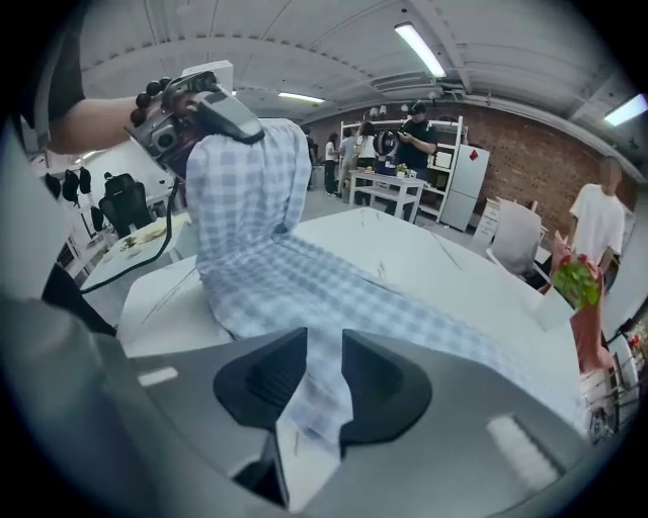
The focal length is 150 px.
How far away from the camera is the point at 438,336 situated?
0.141 meters

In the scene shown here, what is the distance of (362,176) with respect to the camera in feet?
5.533

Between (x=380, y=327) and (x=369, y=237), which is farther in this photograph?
(x=369, y=237)

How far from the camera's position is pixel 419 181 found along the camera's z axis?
1539 mm

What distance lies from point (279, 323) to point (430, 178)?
3.651 m

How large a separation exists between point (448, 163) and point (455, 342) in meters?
3.280

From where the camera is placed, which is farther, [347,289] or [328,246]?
[328,246]

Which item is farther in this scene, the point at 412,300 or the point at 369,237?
the point at 369,237

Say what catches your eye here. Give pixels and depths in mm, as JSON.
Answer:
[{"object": "refrigerator", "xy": [461, 187], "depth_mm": 2060}]

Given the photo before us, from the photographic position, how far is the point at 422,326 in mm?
155

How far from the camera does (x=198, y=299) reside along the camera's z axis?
0.180 m

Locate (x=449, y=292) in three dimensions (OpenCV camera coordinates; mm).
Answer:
(191, 61, 200)

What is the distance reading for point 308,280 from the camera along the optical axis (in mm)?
209

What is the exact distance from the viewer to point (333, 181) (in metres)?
3.730

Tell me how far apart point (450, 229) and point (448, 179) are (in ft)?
3.192

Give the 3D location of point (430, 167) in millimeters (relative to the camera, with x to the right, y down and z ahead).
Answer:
(1969, -1669, 2366)

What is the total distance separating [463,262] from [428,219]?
10.252ft

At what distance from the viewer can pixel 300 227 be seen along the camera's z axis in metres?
0.379
